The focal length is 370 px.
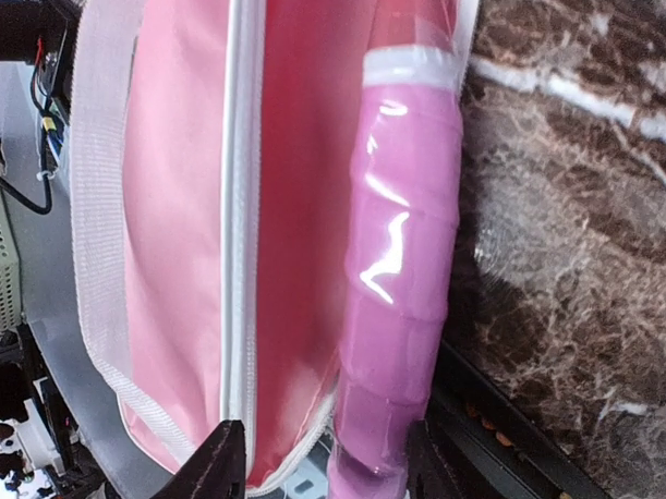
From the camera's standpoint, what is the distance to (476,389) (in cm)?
10.5

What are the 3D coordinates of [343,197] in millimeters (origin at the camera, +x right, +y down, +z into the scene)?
(3, -14, 100)

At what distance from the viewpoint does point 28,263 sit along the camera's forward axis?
0.378 meters

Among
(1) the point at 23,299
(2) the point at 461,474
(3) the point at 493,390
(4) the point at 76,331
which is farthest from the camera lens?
(1) the point at 23,299

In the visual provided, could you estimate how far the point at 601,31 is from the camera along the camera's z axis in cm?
6.7

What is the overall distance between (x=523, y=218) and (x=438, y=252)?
0.030 metres

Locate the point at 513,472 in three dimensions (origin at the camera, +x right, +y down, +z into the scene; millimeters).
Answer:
(62, 76, 102)

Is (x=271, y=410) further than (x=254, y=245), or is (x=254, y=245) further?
(x=271, y=410)

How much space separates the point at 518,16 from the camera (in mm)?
77

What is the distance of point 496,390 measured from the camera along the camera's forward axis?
101mm

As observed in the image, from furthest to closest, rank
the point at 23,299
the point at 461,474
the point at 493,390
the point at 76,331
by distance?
1. the point at 23,299
2. the point at 76,331
3. the point at 493,390
4. the point at 461,474

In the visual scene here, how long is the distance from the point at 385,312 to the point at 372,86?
0.051m

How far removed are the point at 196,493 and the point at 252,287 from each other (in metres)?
0.046

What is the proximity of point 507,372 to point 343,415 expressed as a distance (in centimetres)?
5.0

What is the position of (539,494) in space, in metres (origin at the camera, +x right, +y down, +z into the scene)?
(0.072, 0.085, 0.097)

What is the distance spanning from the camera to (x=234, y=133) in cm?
7.2

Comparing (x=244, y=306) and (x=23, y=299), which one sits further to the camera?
(x=23, y=299)

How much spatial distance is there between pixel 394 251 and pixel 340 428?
0.172 feet

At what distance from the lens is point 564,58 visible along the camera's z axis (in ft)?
0.243

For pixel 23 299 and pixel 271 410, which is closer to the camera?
pixel 271 410

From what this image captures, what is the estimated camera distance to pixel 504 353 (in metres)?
0.098

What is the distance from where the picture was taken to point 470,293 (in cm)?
10.1

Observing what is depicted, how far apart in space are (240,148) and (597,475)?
141 millimetres
